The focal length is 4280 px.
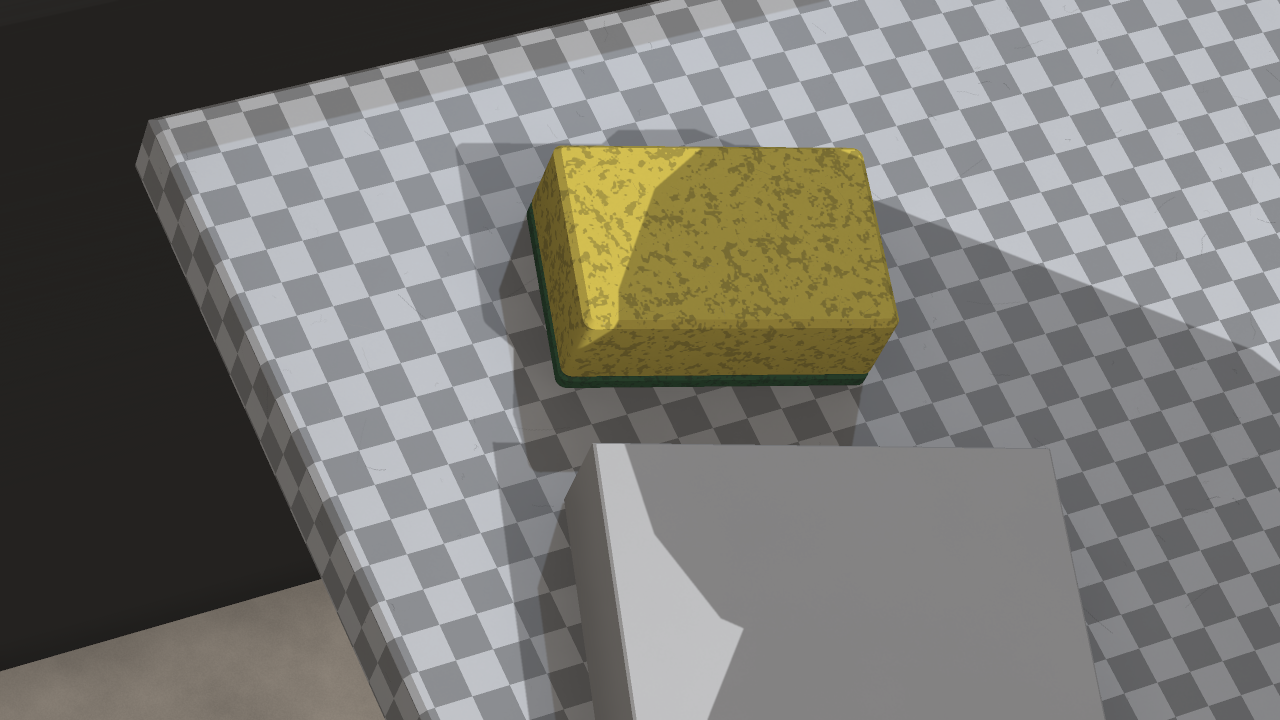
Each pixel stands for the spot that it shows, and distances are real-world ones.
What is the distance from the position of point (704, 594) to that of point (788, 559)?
0.030m

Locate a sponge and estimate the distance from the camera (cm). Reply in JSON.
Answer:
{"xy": [710, 266], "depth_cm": 129.5}

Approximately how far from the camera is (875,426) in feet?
4.355

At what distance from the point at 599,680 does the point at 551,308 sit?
12.7 cm

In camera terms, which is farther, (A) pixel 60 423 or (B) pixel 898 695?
(A) pixel 60 423

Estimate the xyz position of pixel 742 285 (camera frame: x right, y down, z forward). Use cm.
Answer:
(3.1, -2.3, 129.5)

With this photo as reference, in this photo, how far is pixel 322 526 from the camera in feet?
4.165

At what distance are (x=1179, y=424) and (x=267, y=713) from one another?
857mm

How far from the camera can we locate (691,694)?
1.219m

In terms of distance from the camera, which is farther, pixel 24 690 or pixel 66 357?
pixel 24 690

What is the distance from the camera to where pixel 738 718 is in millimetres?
1219

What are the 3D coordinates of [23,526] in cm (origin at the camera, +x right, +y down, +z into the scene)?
(-28.3, 7.6, 196.5)

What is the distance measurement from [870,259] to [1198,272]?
0.447ft

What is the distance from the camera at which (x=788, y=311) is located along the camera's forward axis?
129.4 centimetres

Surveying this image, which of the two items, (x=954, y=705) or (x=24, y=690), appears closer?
(x=954, y=705)

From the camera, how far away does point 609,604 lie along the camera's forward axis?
1.235 metres

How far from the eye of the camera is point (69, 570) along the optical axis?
2.029m

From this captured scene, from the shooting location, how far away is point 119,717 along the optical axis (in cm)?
210.1
